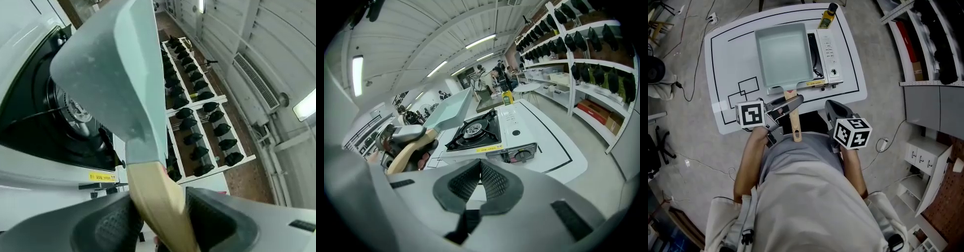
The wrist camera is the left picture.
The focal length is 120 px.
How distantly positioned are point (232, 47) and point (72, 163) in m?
3.339

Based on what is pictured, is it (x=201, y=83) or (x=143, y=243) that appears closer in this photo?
(x=143, y=243)

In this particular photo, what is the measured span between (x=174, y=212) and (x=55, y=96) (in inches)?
7.18

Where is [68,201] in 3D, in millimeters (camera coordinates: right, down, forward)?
(-175, 143, 182)

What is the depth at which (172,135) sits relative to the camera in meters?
1.719

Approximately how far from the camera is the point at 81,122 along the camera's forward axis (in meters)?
0.184

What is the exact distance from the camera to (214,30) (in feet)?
8.702

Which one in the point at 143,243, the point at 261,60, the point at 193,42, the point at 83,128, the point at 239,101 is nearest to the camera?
the point at 83,128

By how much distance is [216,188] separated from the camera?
4.514 feet

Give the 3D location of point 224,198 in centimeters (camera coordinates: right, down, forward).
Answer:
(4.3, 4.6, 6.6)

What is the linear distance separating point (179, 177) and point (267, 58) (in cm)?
243.2

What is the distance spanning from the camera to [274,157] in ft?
4.935

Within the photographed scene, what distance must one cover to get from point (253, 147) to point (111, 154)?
2640 mm

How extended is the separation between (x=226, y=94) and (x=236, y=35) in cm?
123.4

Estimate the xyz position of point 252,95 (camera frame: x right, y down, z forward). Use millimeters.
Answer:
(1686, -571, 1849)

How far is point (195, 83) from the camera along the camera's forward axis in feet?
6.665

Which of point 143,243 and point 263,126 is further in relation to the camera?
point 263,126

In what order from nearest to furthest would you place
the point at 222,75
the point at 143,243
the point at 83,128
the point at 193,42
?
1. the point at 83,128
2. the point at 143,243
3. the point at 222,75
4. the point at 193,42

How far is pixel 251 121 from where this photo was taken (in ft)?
6.650

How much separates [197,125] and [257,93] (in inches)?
50.55

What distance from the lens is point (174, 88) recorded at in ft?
6.569

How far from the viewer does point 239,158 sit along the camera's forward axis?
4.428 feet

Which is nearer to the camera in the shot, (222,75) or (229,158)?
(229,158)
